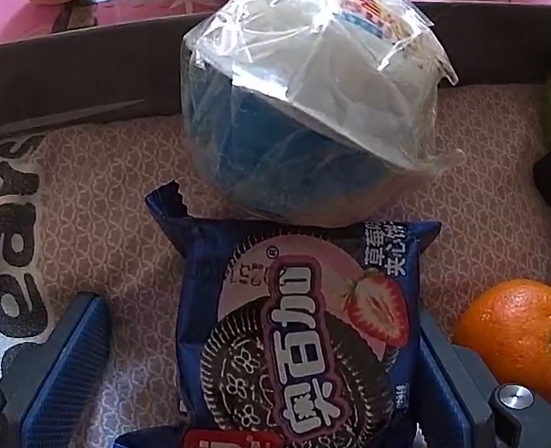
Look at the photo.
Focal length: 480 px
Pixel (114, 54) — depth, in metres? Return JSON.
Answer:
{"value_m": 0.11}
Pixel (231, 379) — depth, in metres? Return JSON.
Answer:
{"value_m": 0.09}
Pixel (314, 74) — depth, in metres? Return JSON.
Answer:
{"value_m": 0.07}
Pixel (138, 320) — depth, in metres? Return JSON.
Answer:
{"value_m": 0.11}
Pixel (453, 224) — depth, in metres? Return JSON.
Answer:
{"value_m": 0.13}
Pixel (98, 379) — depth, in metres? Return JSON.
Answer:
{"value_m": 0.11}
